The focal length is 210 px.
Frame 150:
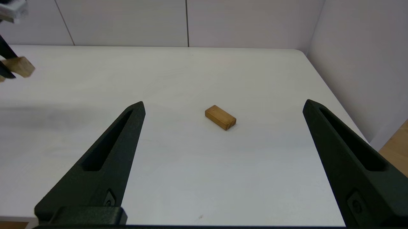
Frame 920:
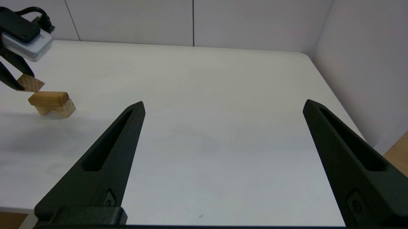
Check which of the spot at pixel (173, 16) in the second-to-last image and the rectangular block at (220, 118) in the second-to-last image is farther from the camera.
spot at pixel (173, 16) in the second-to-last image
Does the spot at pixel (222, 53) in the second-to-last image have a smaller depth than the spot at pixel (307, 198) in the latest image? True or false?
false
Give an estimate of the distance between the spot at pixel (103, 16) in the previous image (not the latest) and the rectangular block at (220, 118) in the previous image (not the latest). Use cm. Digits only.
49.4
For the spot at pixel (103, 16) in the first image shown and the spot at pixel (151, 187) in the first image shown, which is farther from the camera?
spot at pixel (103, 16) in the first image shown
